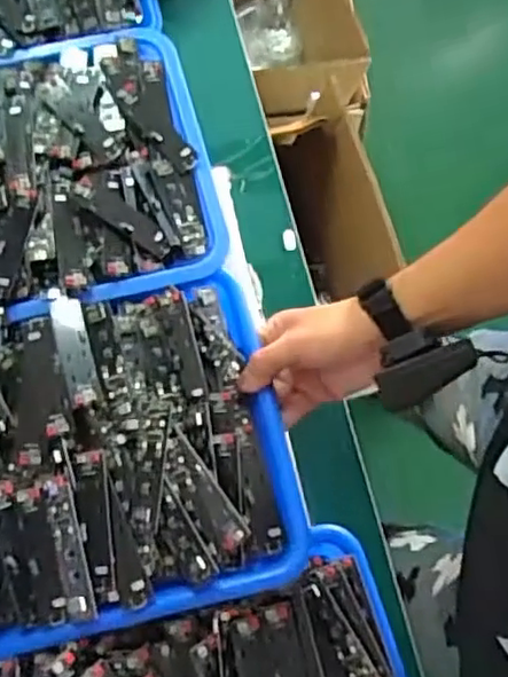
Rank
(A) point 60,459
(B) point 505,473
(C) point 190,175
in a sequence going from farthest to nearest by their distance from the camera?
(C) point 190,175
(A) point 60,459
(B) point 505,473

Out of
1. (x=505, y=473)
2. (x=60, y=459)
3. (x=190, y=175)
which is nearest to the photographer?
(x=505, y=473)

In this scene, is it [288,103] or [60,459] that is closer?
[60,459]

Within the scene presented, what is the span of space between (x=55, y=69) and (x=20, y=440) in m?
0.325

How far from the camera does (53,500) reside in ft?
1.681

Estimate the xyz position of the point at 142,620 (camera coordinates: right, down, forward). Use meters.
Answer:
(-0.078, 0.193, 0.509)

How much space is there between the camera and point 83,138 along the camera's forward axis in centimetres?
58.0

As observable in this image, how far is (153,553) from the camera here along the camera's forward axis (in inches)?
20.30

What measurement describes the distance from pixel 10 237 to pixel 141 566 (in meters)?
0.275

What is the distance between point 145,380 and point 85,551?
5.01 inches

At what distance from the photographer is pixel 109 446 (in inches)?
21.30

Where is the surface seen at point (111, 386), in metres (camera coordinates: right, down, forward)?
(-0.108, 0.036, 0.540)

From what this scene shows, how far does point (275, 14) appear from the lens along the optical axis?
130.9 centimetres

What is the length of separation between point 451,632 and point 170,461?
28.0 centimetres

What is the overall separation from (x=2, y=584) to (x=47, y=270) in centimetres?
23.5

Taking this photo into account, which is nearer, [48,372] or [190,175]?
[48,372]

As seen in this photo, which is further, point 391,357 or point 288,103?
point 288,103

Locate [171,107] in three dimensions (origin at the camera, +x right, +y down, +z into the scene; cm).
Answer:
(-7.3, -20.4, 61.1)

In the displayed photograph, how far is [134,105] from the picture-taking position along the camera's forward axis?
59.8 centimetres

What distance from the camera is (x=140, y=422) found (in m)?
0.535

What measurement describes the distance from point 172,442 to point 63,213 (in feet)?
0.675

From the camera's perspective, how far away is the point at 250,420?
556 mm

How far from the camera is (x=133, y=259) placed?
0.586 meters
